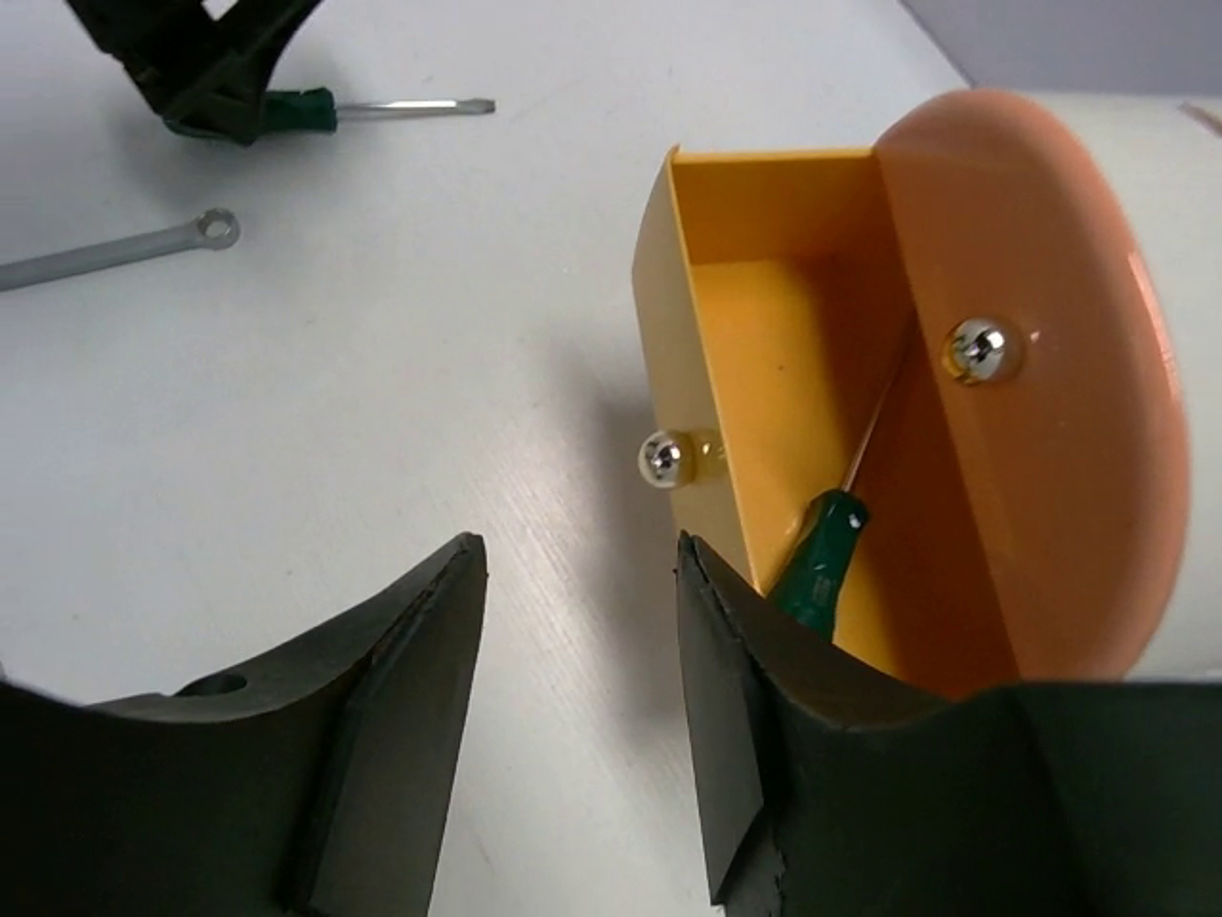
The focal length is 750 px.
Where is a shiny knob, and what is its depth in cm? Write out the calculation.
Location: (982, 352)
Endpoints: (944, 351), (1020, 351)
Apparent size = 1020 - 944 = 76 px
True size ≈ 2.2 cm
Depth = focal length · true size / apparent size = 750 · 2.2 / 76 = 21.7 cm
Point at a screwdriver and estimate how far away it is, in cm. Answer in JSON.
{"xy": [804, 593], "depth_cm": 28.6}
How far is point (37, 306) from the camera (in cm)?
41.0
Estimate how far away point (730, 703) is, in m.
0.086
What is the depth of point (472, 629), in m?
0.136
